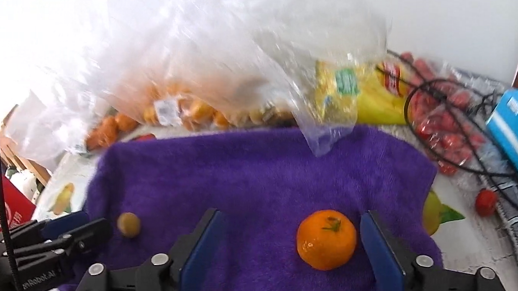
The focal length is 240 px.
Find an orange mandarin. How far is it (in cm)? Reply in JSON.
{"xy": [325, 239], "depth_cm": 14.9}
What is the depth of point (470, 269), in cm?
14.1
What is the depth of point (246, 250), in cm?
18.3
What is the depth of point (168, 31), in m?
0.184
